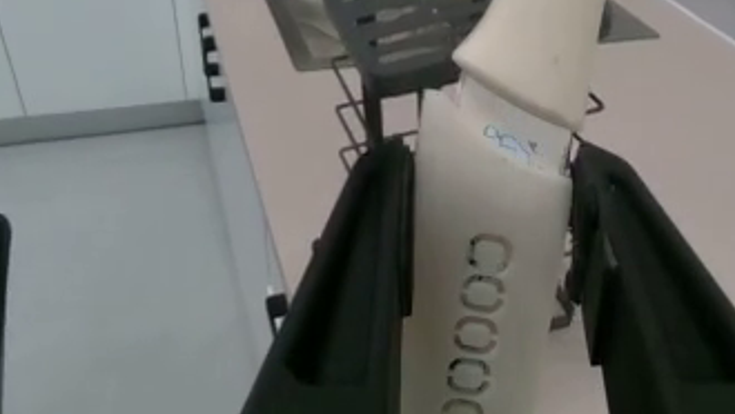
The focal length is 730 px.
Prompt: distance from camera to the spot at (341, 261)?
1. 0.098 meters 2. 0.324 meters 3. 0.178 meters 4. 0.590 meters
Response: 1.

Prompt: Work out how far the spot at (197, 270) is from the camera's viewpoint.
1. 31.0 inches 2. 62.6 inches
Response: 2.

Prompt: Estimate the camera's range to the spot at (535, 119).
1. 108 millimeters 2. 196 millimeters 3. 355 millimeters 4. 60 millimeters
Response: 1.

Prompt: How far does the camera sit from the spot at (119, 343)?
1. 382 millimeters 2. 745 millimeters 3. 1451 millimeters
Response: 3.

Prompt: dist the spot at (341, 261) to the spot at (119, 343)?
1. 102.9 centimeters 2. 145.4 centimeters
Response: 2.

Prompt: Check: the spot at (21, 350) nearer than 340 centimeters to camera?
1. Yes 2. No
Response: 1.

